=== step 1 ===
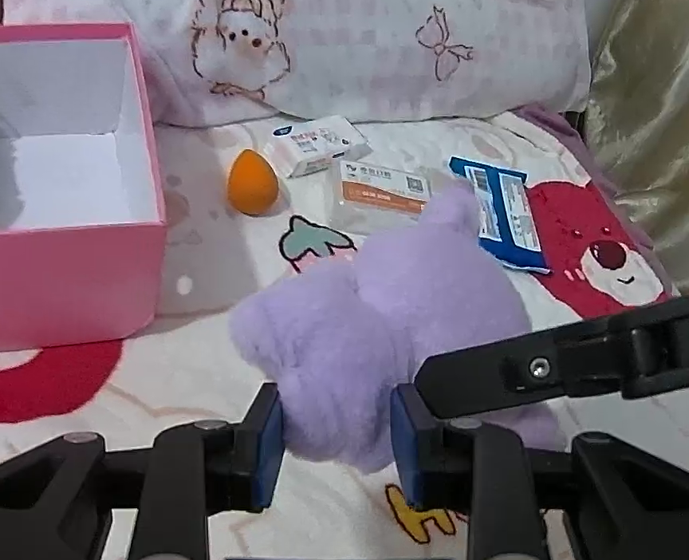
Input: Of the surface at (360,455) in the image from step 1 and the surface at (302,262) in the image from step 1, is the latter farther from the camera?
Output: Yes.
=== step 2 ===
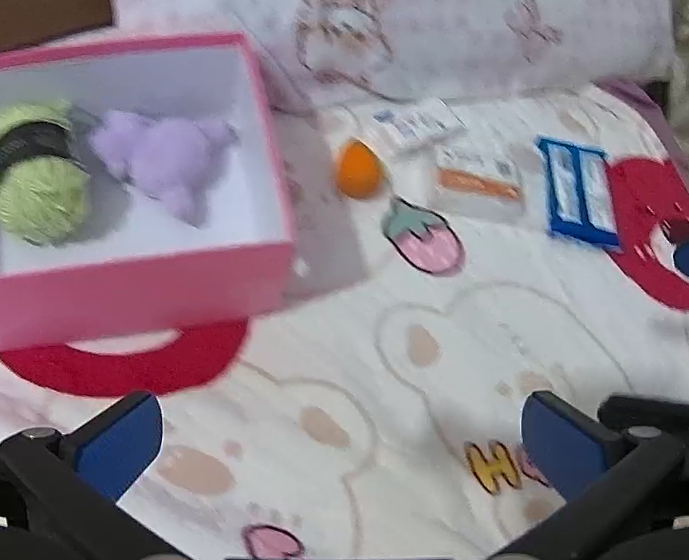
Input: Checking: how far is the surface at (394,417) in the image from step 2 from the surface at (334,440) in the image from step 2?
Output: About 4.9 cm.
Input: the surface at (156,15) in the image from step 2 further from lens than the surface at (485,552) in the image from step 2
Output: Yes.
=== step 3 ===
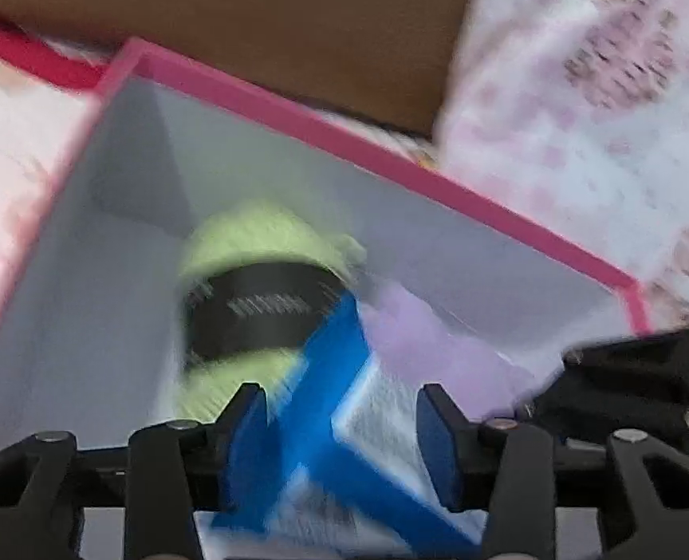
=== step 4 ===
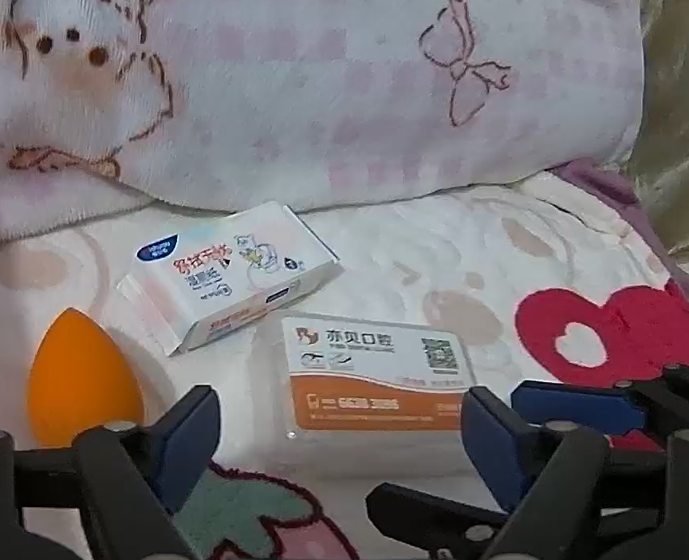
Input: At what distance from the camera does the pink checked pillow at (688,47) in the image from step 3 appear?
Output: About 30.0 cm.
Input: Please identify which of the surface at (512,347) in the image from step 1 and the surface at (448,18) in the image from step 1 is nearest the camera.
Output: The surface at (512,347) in the image from step 1.
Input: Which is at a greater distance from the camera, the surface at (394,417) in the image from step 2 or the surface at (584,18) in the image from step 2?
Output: The surface at (584,18) in the image from step 2.
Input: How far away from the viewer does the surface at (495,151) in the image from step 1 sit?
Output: About 62.6 cm.
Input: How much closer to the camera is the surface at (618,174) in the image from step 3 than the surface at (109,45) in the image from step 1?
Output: 5.9 cm.
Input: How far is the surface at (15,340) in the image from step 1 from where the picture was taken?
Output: About 32.4 cm.
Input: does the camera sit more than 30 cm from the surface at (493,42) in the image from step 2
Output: Yes.
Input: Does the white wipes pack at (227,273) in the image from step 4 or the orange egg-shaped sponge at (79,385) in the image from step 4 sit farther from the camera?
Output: The white wipes pack.
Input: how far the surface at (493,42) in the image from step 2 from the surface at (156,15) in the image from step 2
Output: About 33.6 cm.
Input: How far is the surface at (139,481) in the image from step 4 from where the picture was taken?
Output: About 9.1 cm.
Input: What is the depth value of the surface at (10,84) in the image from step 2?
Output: About 41.5 cm.
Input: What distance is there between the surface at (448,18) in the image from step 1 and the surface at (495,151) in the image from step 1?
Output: About 15.2 cm.
